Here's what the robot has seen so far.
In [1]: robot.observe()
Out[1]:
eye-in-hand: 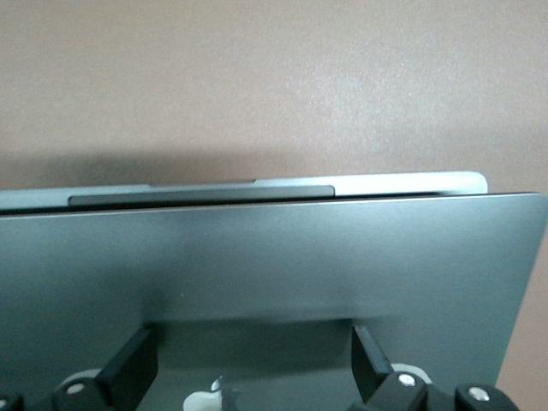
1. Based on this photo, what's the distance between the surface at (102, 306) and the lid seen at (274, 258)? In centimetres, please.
Roughly 7.9 cm in a straight line.
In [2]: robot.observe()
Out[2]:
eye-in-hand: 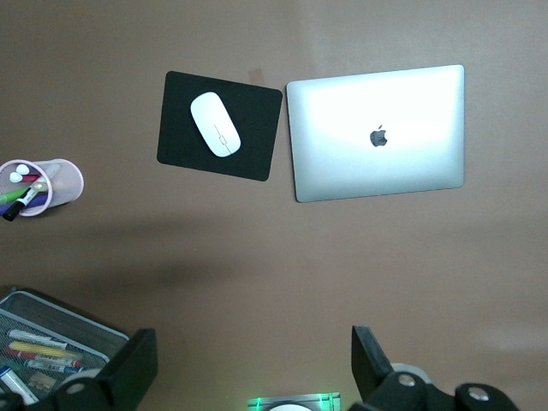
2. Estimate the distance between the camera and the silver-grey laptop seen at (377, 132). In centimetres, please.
Looks like 58.1 cm.
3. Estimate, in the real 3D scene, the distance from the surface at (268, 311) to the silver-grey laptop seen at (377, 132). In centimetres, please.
Somewhere around 39.7 cm.
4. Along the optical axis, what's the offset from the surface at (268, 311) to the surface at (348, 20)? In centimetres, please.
Roughly -10.6 cm.
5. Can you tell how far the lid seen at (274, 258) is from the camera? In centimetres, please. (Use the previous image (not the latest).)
About 14.4 cm.
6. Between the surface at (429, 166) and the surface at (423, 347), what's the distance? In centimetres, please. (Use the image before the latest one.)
9.4 cm or so.
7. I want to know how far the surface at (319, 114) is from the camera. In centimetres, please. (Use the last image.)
Depth: 57.8 cm.
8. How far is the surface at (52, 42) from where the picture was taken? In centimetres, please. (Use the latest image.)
56.8 cm or so.
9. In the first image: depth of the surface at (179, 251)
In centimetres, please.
Roughly 14.1 cm.
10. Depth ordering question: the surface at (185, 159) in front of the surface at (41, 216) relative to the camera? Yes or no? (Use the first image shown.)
No
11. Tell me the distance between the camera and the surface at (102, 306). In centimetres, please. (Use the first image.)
Close to 14.5 cm.
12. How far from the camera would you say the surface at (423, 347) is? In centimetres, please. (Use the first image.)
I'd say 16.1 cm.
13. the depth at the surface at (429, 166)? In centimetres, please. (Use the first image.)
It's 18.0 cm away.
